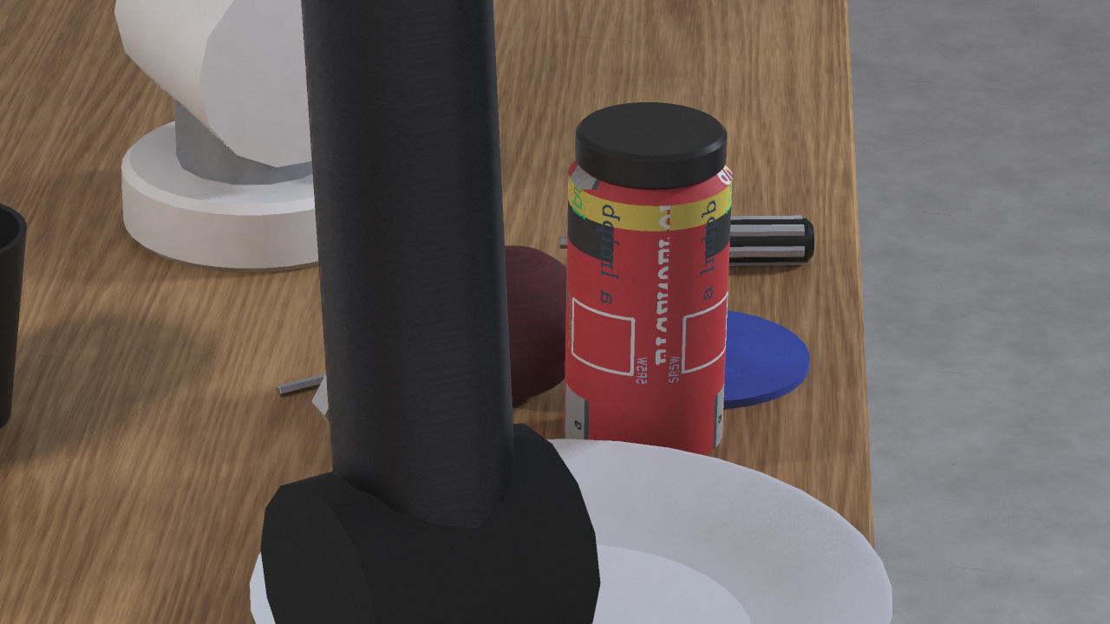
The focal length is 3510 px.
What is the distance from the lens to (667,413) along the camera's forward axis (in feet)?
4.743

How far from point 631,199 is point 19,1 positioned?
0.667 meters

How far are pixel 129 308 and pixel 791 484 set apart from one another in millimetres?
336

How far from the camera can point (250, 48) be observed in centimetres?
159.6

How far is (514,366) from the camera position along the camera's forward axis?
1489 mm

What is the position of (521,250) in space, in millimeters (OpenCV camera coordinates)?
(-14, -26, 1505)

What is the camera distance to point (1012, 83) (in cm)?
376.5

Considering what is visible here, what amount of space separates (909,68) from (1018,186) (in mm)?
337

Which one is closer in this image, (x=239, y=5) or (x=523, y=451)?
(x=523, y=451)

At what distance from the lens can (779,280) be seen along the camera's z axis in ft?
5.386

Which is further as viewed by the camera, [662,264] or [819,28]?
[819,28]

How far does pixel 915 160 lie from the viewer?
11.697 feet

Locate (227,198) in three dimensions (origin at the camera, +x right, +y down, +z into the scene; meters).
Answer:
(-0.152, -0.053, 1.632)

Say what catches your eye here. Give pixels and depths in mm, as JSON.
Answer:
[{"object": "jar", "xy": [648, 277], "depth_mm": 1418}]

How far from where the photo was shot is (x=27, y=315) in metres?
1.595

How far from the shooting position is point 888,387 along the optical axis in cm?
309.0

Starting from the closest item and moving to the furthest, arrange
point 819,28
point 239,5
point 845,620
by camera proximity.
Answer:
1. point 845,620
2. point 239,5
3. point 819,28

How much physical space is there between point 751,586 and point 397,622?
17.23 inches
